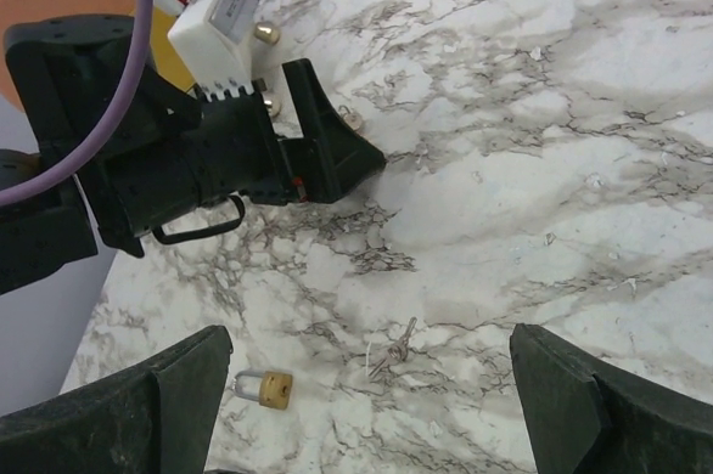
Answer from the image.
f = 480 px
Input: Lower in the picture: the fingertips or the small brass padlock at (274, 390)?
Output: The small brass padlock at (274, 390).
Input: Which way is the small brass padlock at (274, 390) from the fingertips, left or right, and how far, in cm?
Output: 9.0 centimetres to the left.
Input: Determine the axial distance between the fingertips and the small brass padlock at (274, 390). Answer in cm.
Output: 10.1 centimetres.
